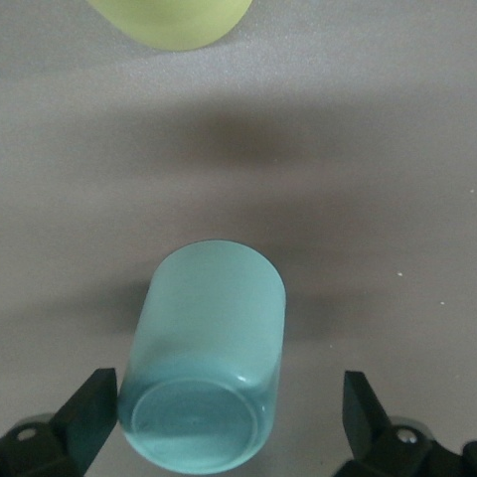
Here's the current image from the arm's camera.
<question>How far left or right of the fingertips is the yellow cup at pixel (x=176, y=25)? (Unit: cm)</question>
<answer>left by 1.8</answer>
